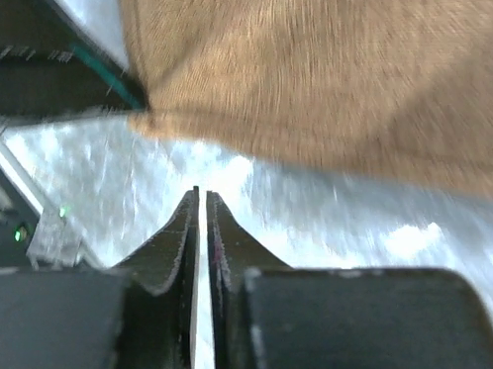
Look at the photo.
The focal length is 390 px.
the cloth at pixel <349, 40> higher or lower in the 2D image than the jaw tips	higher
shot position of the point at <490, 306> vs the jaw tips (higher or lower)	lower
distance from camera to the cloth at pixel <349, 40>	11.7 cm
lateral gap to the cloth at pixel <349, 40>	right: 4.5 cm
